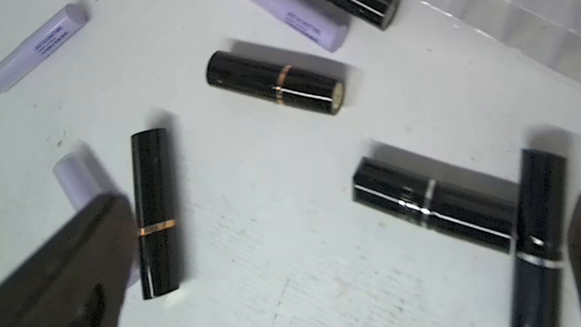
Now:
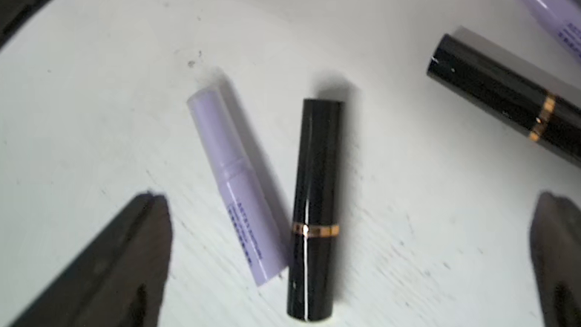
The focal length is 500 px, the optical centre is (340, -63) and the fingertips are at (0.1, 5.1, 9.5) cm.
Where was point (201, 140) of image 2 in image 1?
[67, 197]
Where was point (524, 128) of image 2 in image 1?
[273, 99]
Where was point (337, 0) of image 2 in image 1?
[150, 54]
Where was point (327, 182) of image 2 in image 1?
[157, 189]
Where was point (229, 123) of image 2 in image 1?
[88, 176]
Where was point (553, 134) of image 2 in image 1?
[288, 95]
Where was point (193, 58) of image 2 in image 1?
[60, 139]
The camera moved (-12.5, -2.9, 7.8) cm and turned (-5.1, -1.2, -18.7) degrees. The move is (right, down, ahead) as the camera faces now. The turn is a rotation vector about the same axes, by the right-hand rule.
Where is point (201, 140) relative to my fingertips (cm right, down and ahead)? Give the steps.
Match in image 1: (67, 197)
Lens distortion: small
With the camera's turn undone = (67, 197) rotated by (5.1, 1.2, 18.7) degrees = (30, 48)
Disparity in x = 30 - 201 = -171 px
Pixels from centre = 30 - 340 = -310 px
Depth = (focal length * move right - pixels from centre * move ahead) / disparity = (500 * (-12.5) - (-310) * 7.8) / (-171) = (-6250 - (-2418)) / (-171) = -3832 / (-171) = 22.4 cm
Right of the camera: about -6.3 cm
Down from the camera: about 8.5 cm
From the fingertips = (right, down, depth) - fingertips = (-6.3, 8.5, 22.4) - (0.1, 5.1, 9.5) = (-6.4, 3.4, 12.9) cm
Between the fingers? no
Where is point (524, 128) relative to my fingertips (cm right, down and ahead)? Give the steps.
Match in image 1: (273, 99)
Lens distortion: small
With the camera's turn undone = (273, 99) rotated by (5.1, 1.2, 18.7) degrees = (245, 24)
Disparity in x = 245 - 524 = -279 px
Pixels from centre = 245 - 340 = -95 px
Depth = (focal length * move right - pixels from centre * move ahead) / disparity = (500 * (-12.5) - (-95) * 7.8) / (-279) = (-6250 - (-741)) / (-279) = -5509 / (-279) = 19.7 cm
Right of the camera: about 7.2 cm
Down from the camera: about 7.0 cm
From the fingertips = (right, down, depth) - fingertips = (7.2, 7.0, 19.7) - (0.1, 5.1, 9.5) = (7.1, 1.9, 10.2) cm
Between the fingers? no
